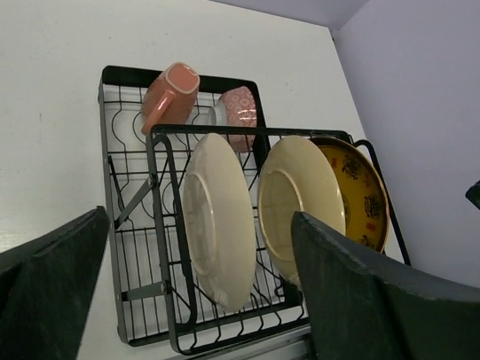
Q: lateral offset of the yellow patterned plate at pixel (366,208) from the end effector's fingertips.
14.9 cm right

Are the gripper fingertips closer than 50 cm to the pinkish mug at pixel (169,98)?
Yes

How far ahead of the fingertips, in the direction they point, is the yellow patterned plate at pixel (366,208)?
10.3 cm

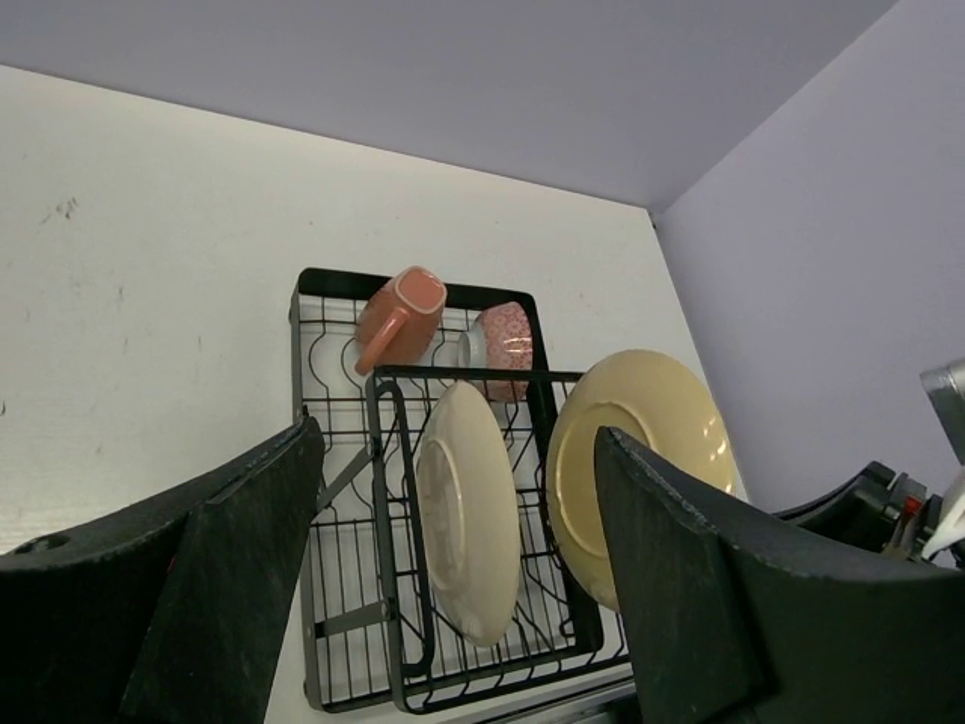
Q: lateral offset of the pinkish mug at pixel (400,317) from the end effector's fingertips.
7.5 cm left

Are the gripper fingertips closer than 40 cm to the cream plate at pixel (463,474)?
Yes

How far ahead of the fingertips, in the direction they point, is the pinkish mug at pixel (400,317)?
31.6 cm

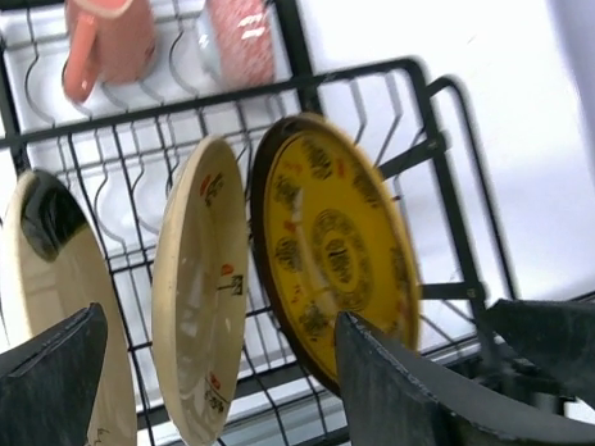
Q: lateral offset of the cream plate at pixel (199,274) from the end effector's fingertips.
1.8 cm left

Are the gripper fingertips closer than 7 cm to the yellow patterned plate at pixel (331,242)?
No

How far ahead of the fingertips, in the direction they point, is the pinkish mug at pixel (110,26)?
30.8 cm

